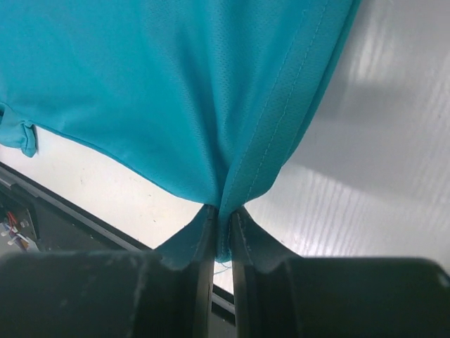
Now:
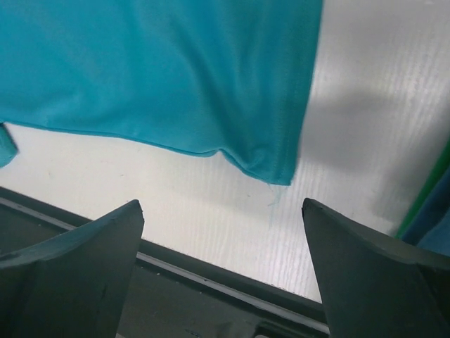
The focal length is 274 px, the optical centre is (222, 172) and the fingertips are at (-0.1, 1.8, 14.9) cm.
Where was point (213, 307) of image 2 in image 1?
out of view
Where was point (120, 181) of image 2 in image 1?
[148, 201]
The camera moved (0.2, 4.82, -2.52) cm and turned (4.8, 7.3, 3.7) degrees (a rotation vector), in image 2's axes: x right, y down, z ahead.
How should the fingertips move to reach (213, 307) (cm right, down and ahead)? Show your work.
Same point in image 1: out of view, so can't triangulate
Depth by eye ~ 28.4 cm
Right of the camera = (x - centre x) * depth / focal length = (213 - 222) * 28.4 / 274 = -0.9 cm
Down from the camera = (y - centre y) * depth / focal length = (307 - 172) * 28.4 / 274 = 14.0 cm
Offset = (right, down, depth) - fingertips = (-0.9, 14.0, 28.4) - (-0.1, 1.8, 14.9) = (-0.8, 12.2, 13.5) cm
Between the fingers? no
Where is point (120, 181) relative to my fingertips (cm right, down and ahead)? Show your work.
Same point in image 1: (148, 201)
Lens distortion: small
Corrected for the turn = (148, 201) rotated by (-4.8, -7.3, -3.7) degrees = (111, 233)
Shift in y = 233 - 181 = 52 px
Pixels from centre = 233 - 172 = 61 px
Depth = (focal length * move down - pixels from centre * move ahead) / shift = (274 * 4.82 - 61 * (-2.52)) / 52 = (1320.68 - (-153.72)) / 52 = 1474.4 / 52 = 28.4 cm
Right of the camera = (x - centre x) * depth / focal length = (120 - 222) * 28.4 / 274 = -10.6 cm
Down from the camera = (y - centre y) * depth / focal length = (181 - 172) * 28.4 / 274 = 0.9 cm
Offset = (right, down, depth) - fingertips = (-10.6, 0.9, 28.4) - (-0.1, 1.8, 14.9) = (-10.5, -0.9, 13.5) cm
Between the fingers? no
